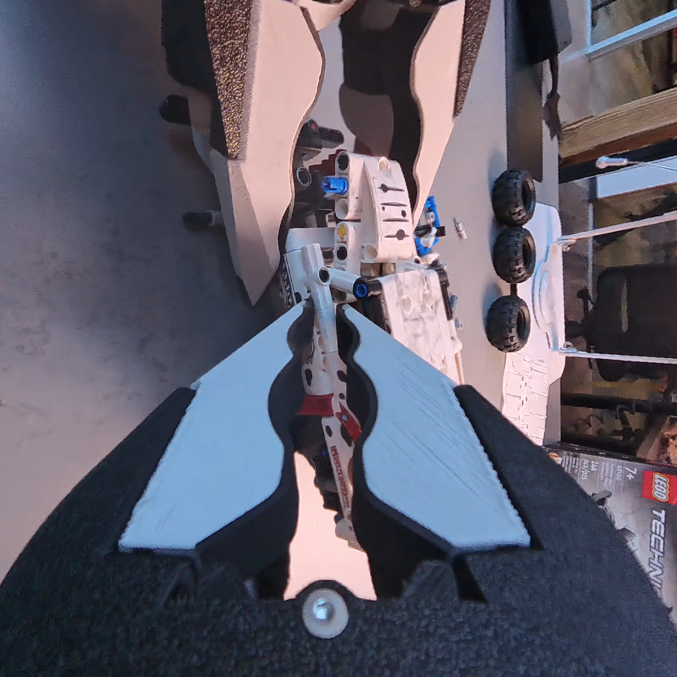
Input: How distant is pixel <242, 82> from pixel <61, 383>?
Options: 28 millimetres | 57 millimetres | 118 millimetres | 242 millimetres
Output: 118 millimetres
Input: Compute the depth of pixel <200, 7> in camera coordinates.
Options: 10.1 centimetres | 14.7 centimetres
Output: 10.1 centimetres
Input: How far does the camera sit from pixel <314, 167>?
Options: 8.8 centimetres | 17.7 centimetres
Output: 17.7 centimetres
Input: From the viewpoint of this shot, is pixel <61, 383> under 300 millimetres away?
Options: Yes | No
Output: Yes
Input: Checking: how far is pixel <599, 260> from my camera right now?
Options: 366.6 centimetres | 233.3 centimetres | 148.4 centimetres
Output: 366.6 centimetres
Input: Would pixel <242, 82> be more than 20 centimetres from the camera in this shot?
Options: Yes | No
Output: No
